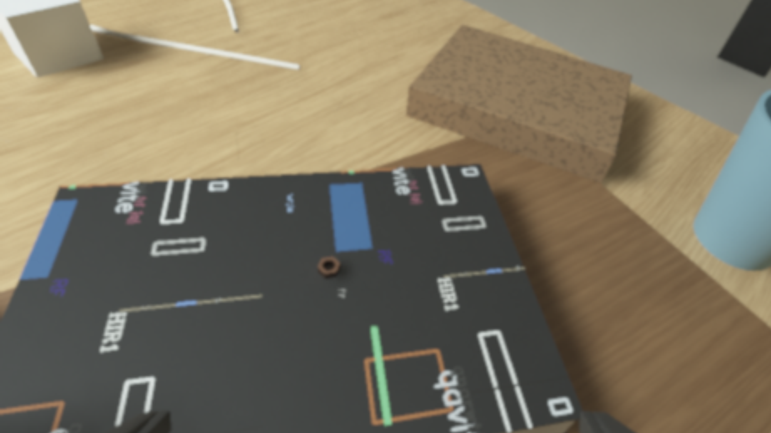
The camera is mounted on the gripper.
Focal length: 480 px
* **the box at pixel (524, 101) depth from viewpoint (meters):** 0.370
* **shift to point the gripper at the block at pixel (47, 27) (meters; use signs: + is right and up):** [-0.268, 0.137]
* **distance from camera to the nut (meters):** 0.247
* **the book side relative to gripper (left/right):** left
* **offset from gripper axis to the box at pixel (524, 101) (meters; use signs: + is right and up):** [0.085, 0.084]
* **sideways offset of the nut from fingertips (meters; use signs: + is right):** -0.040
